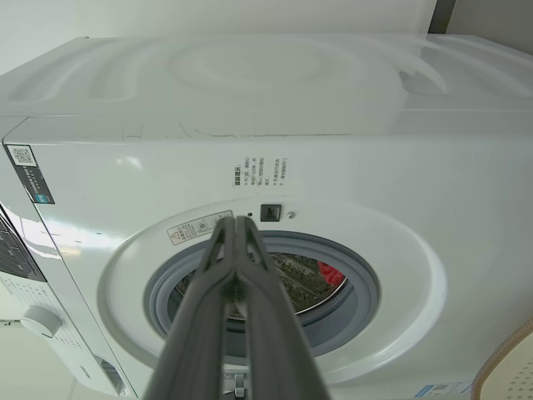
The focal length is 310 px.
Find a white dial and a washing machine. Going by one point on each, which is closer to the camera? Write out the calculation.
White dial: at (42, 322), depth ≈ 43.4 cm
Washing machine: at (416, 154), depth ≈ 26.7 cm
Compare the depths: 26.7 < 43.4
Closer: washing machine
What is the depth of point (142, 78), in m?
0.396
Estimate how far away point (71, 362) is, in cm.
53.9
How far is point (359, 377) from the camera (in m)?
0.560
